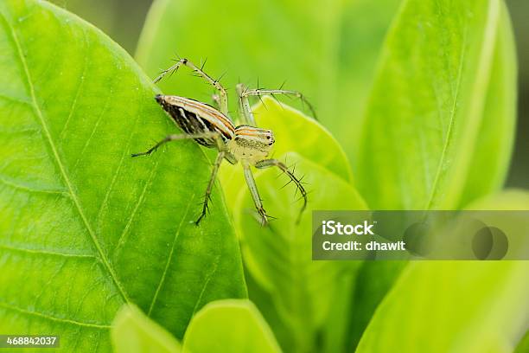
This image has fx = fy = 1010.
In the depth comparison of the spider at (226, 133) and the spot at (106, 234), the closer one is the spot at (106, 234).
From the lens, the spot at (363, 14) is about 11.0 cm away.
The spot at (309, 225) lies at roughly 8.0 cm from the camera.
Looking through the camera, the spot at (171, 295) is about 7.8 cm away.
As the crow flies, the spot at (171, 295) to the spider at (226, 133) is 2.4 cm.
